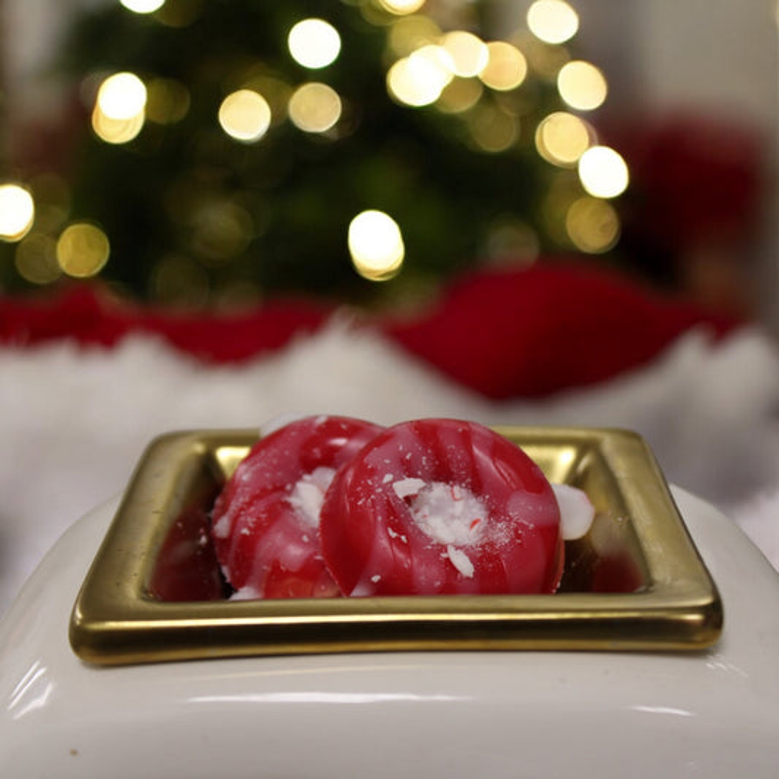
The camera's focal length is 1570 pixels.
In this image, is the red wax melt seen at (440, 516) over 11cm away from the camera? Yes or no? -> Yes
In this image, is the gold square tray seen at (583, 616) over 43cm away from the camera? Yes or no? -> No
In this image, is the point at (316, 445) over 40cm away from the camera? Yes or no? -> No
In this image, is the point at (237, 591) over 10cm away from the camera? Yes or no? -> Yes
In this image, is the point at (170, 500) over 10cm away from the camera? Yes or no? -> Yes
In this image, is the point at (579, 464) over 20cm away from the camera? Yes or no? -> Yes
